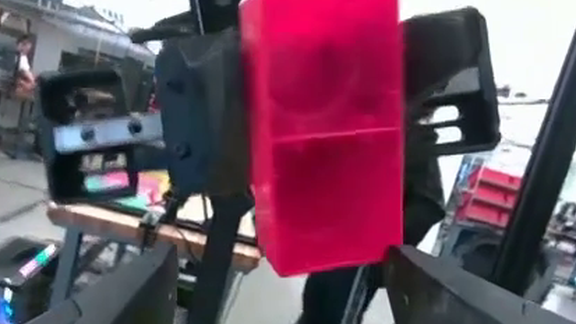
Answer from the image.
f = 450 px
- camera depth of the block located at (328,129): 10.3 cm
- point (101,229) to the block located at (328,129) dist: 165.5 cm
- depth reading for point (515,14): 363.7 cm
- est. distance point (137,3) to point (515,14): 378.6 cm
